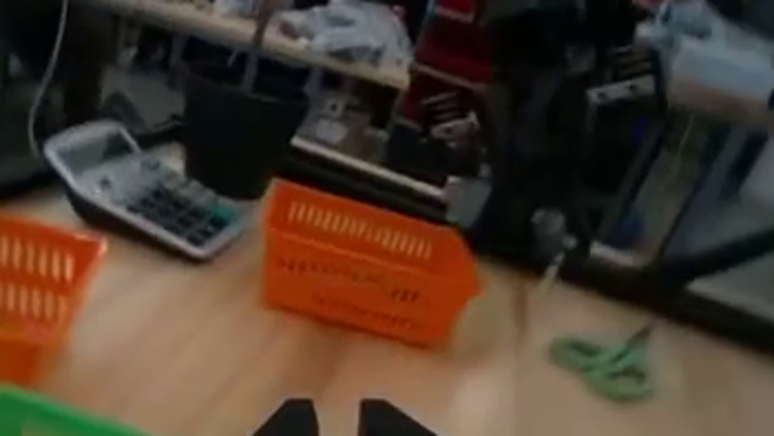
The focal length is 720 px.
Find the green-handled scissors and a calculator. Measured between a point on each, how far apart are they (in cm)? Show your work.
Green-handled scissors: pixel (615, 368), depth ≈ 54.1 cm
Calculator: pixel (133, 191), depth ≈ 54.7 cm
Gap across the image ≈ 39.0 cm
Depth gap = 54.7 - 54.1 = 0.6 cm
Total distance = sqrt(gap across the image^2 + depth gap^2) = sqrt(39.0^2 + 0.6^2) = 39.0 cm
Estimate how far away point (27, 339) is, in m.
0.29
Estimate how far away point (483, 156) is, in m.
0.59
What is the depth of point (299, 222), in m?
0.57
